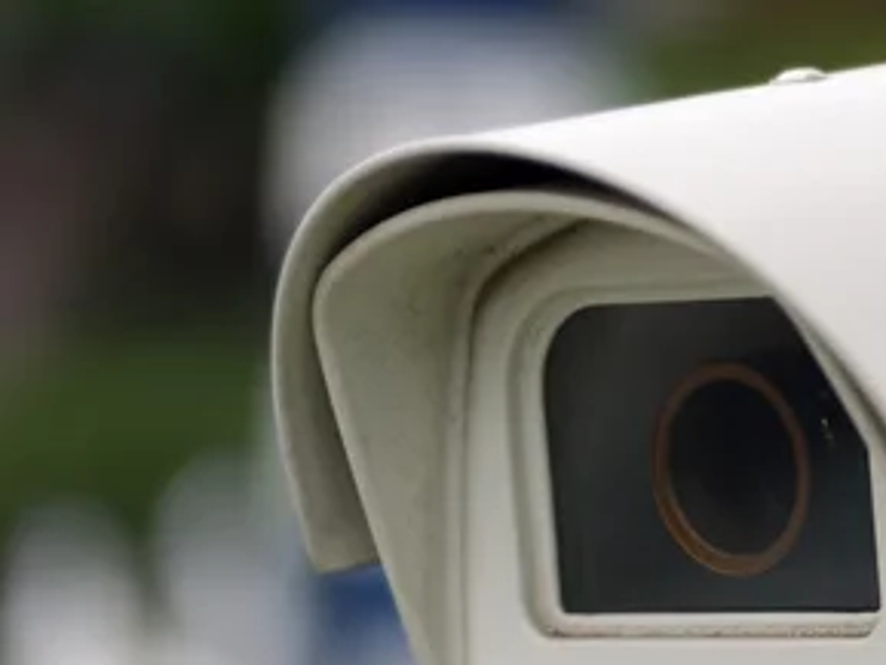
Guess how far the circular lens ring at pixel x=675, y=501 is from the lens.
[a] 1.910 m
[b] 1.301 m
[b] 1.301 m

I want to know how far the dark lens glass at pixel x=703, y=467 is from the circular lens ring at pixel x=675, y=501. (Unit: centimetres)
0.9 cm

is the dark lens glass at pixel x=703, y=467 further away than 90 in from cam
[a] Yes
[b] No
[b] No

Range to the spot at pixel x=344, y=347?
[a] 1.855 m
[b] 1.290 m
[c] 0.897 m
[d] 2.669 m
[b] 1.290 m

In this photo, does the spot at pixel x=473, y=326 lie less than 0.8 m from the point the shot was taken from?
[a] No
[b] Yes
[a] No

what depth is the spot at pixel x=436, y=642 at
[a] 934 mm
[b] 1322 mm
[b] 1322 mm

